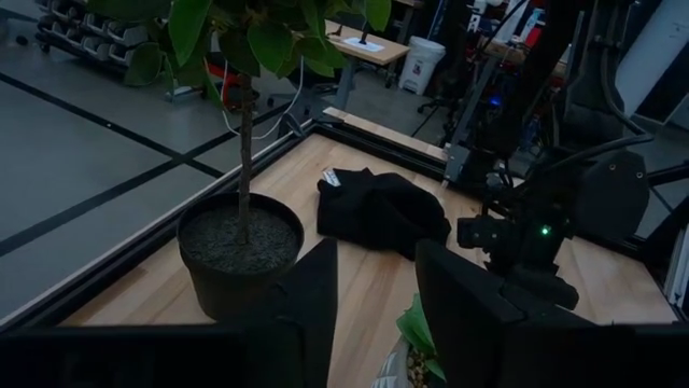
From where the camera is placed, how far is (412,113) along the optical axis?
3809mm

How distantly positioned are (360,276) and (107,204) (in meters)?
1.723

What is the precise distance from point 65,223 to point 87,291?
1.573m

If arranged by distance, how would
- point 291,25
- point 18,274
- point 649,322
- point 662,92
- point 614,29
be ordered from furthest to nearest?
point 662,92, point 18,274, point 649,322, point 614,29, point 291,25

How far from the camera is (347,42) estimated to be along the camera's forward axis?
2.272 m

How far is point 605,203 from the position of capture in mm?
303

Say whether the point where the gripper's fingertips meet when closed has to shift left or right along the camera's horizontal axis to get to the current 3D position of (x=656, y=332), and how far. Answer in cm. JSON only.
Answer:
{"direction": "right", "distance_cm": 2.1}

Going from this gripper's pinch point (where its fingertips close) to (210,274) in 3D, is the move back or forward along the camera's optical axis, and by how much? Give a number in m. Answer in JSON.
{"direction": "forward", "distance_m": 0.190}

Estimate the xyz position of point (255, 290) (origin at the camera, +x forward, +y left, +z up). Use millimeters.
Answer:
(321, 84, -85)

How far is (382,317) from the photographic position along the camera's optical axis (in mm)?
418

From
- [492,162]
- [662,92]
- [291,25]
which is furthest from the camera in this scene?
[662,92]

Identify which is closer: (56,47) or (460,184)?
(460,184)

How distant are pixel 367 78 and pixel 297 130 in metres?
4.111

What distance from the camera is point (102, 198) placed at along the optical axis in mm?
1728

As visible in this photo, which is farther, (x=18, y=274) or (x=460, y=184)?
(x=18, y=274)

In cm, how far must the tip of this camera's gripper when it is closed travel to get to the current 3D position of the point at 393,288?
36.9

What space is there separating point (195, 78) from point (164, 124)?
2596 mm

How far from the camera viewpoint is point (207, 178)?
206.7 cm

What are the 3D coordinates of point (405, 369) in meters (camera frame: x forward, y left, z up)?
(0.232, -0.039, -0.114)

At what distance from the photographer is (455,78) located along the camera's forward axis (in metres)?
4.141

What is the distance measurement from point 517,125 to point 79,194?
1966 millimetres

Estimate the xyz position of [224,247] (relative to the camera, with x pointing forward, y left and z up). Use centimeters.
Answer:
(33.9, 12.0, -4.8)

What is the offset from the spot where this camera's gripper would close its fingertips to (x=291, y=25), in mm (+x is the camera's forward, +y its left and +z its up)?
(80, 41, 113)

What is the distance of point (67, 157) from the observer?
1.916 m

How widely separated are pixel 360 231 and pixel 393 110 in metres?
3.383

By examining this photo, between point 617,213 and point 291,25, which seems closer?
point 291,25

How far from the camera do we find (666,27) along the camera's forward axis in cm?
436.5
